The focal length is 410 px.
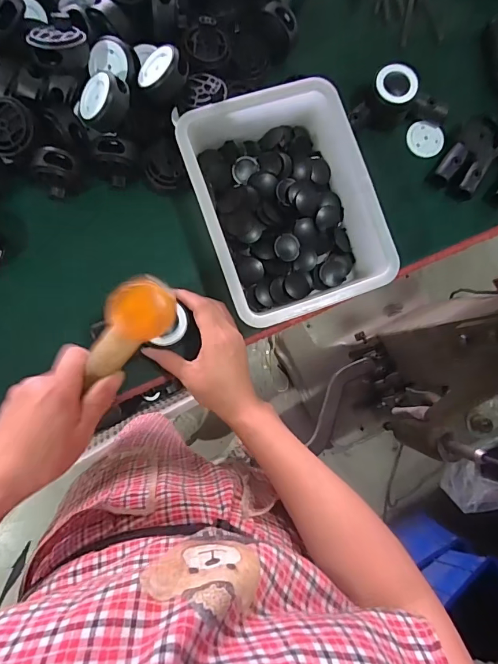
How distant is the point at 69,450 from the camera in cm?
33.3

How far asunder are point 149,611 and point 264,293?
1.077ft

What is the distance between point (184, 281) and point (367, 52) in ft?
1.215

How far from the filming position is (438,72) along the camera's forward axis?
0.507 meters

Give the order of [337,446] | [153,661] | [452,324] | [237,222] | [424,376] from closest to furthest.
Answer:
[153,661] → [237,222] → [452,324] → [424,376] → [337,446]

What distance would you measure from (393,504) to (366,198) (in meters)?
1.187

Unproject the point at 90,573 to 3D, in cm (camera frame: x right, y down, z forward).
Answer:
(-11.8, 18.0, 30.7)

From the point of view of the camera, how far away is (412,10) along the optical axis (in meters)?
0.516

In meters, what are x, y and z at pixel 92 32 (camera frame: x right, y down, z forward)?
(-0.164, -0.315, 0.433)

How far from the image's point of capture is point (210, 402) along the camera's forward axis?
413 millimetres

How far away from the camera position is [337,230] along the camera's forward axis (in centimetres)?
47.1

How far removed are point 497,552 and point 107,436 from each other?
1.274 m

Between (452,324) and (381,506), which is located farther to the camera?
(381,506)

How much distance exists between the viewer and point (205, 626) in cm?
19.6

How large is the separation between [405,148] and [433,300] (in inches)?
34.44

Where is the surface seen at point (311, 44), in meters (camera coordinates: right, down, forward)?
(0.076, -0.354, 0.506)

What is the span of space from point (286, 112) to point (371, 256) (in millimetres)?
183

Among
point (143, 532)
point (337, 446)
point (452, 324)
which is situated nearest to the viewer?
point (143, 532)

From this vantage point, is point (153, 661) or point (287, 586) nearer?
point (153, 661)

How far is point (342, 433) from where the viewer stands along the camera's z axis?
1.255m

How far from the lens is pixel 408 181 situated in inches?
19.69

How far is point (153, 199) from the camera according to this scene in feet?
1.554
